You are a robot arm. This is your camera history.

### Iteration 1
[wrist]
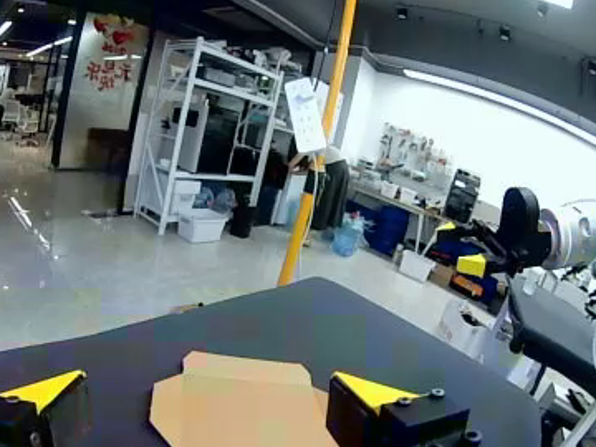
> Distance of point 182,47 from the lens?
Approx. 275cm
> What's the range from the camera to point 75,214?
Approx. 280cm

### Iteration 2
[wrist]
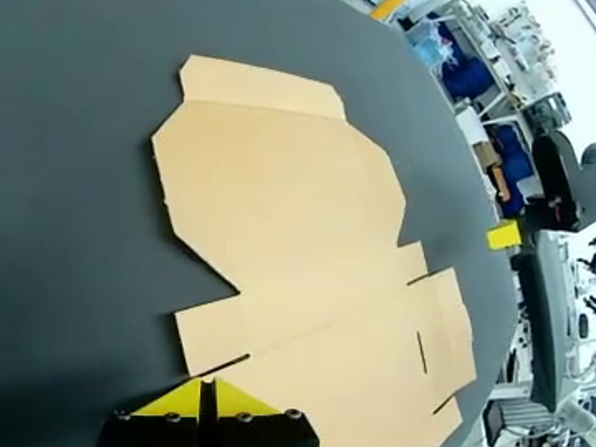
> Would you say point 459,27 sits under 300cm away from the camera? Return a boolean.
False
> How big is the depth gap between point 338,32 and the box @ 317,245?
Approx. 20cm

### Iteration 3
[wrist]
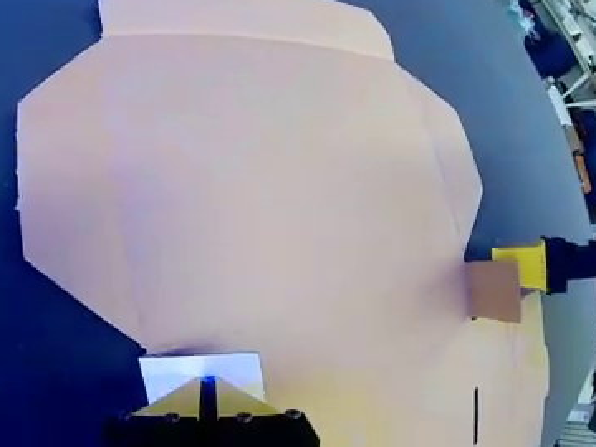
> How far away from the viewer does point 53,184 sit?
Approx. 10cm
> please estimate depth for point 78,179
Approx. 11cm
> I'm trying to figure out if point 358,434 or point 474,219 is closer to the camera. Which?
Point 358,434
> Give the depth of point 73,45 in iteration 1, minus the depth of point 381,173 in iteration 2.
221cm
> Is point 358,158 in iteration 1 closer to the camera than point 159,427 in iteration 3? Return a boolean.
False

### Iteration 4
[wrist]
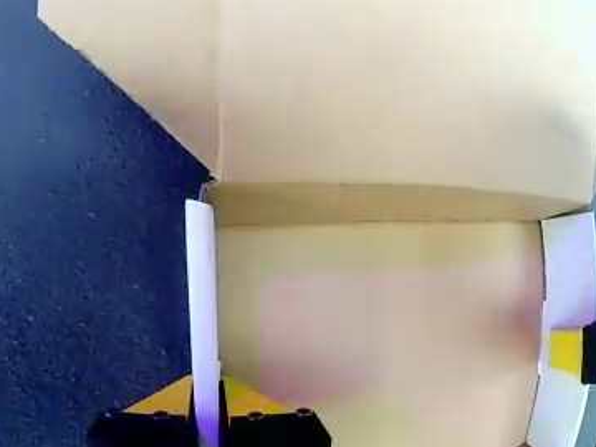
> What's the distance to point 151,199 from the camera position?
Approx. 11cm
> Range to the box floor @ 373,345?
Approx. 12cm
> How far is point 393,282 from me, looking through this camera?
Approx. 13cm
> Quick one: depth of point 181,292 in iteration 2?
Approx. 18cm
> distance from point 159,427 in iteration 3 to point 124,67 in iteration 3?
Approx. 14cm
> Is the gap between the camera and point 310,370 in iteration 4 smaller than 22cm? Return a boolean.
True
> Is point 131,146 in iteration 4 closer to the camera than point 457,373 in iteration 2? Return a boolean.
True
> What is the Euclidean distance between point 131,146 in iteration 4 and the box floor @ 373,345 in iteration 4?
Approx. 11cm
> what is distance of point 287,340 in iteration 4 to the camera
Approx. 11cm
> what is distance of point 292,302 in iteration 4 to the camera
Approx. 12cm
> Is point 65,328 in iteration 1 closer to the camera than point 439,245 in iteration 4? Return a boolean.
False
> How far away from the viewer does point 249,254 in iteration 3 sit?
Approx. 13cm
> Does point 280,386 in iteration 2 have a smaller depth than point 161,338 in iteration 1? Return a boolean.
True
